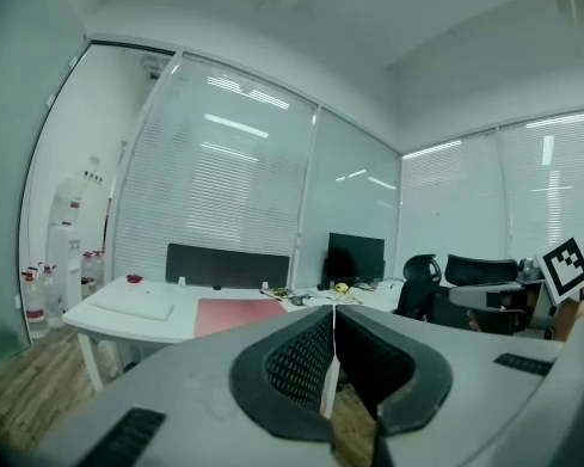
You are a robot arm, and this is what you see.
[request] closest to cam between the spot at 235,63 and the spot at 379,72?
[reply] the spot at 235,63
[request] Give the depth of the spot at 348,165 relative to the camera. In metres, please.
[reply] 1.5 metres
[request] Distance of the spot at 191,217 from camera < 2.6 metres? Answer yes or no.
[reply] yes
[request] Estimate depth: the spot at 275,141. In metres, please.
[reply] 1.3 metres
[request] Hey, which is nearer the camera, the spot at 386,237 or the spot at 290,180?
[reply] the spot at 290,180
